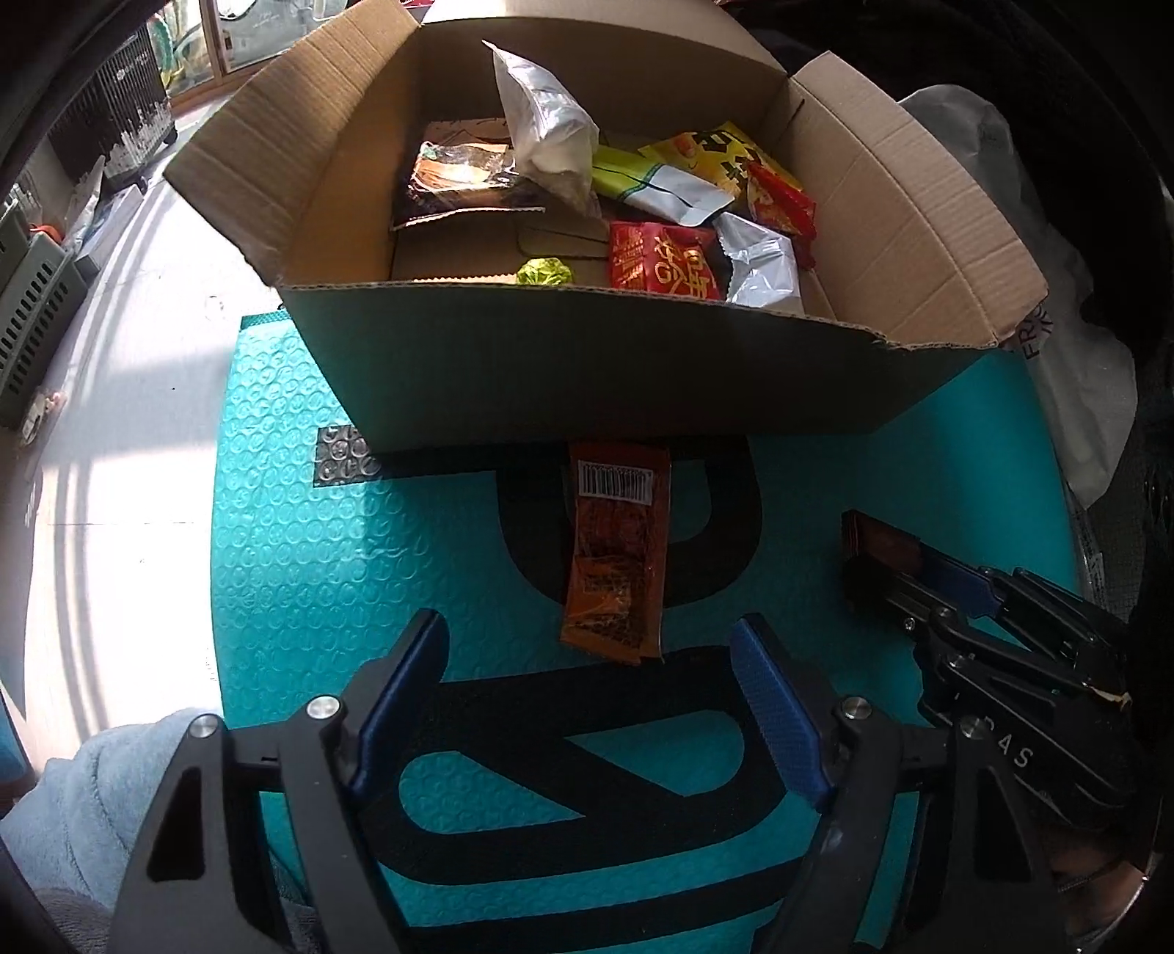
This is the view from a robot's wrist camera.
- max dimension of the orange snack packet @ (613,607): 2.9 inches
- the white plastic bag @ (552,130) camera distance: 5.6 inches
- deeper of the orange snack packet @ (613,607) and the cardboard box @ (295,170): The orange snack packet
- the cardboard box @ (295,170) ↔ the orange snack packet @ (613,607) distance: 6.1 inches
